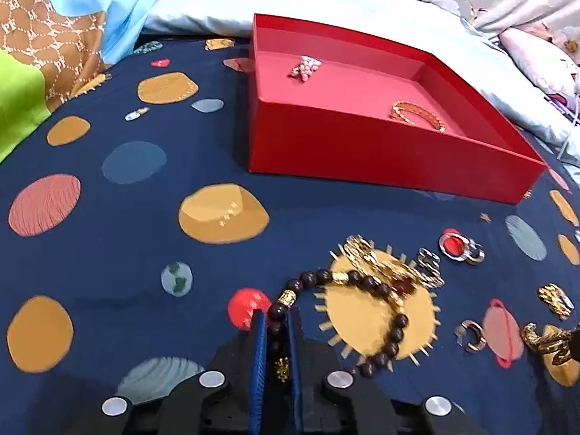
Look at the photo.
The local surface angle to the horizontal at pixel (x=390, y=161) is 87°.
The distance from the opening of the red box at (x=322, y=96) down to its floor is 2 inches.
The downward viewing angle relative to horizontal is 46°.
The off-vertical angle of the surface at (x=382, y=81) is 87°.
